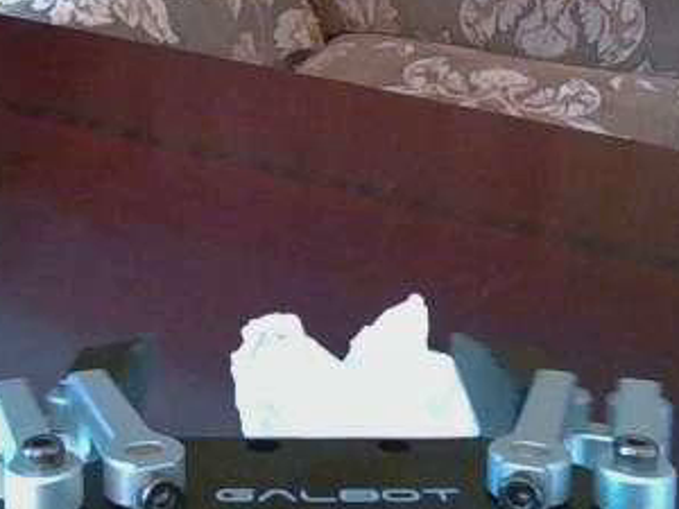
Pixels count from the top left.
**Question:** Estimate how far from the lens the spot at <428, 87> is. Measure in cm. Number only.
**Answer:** 114.8

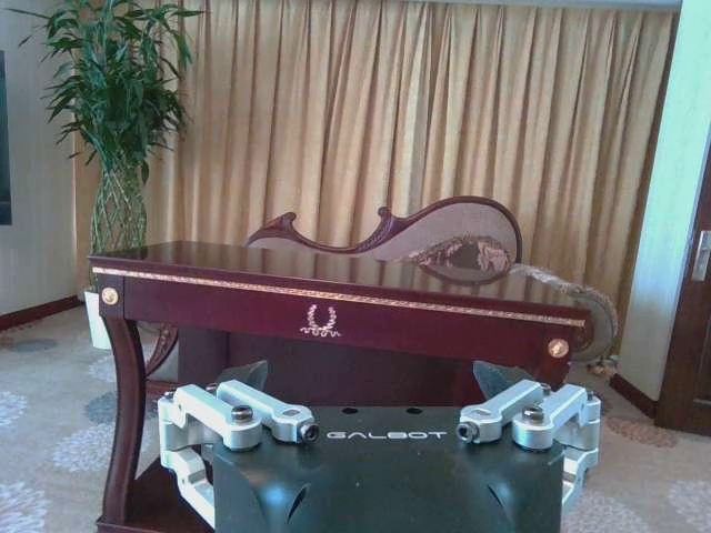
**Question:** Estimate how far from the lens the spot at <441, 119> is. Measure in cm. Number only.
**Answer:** 300.0

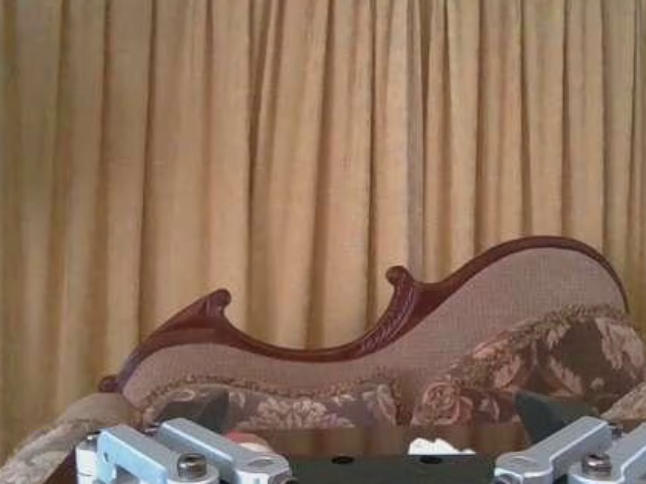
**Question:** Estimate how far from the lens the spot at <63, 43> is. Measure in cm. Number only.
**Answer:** 230.7

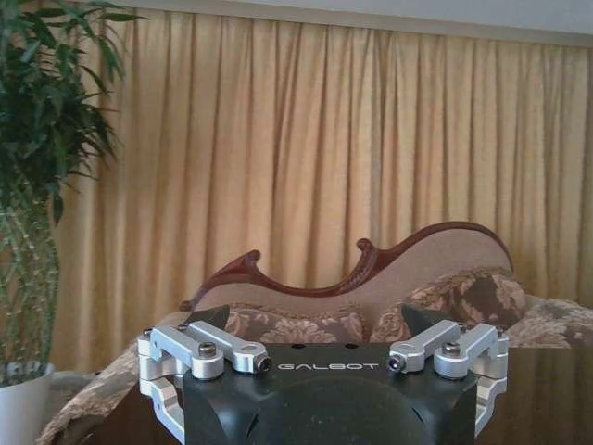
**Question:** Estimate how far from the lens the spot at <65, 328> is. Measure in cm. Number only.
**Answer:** 222.6

